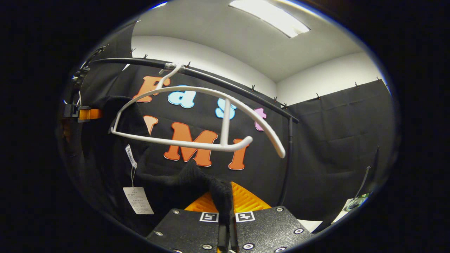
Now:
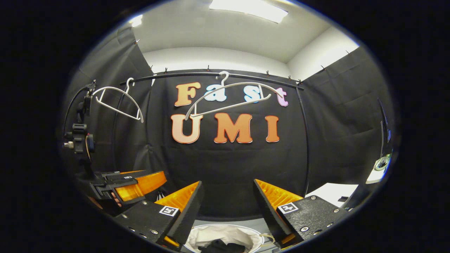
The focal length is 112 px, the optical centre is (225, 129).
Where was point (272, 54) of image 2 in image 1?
[266, 70]
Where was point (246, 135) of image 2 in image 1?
[206, 156]
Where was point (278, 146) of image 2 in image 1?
[242, 175]
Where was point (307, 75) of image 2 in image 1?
[296, 100]
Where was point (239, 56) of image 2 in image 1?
[231, 63]
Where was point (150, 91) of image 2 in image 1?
[118, 77]
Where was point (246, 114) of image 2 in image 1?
[211, 132]
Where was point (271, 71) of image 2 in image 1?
[258, 87]
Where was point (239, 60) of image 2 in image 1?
[228, 68]
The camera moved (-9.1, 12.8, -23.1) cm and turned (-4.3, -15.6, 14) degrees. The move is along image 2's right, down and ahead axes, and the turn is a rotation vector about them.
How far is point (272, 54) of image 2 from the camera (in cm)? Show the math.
Match in image 1: (266, 70)
Lens distortion: too large to triangulate
Estimated depth ≈ 208.9 cm
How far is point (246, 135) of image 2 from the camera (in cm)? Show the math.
Match in image 1: (206, 156)
Lens distortion: too large to triangulate
Estimated depth ≈ 116.9 cm
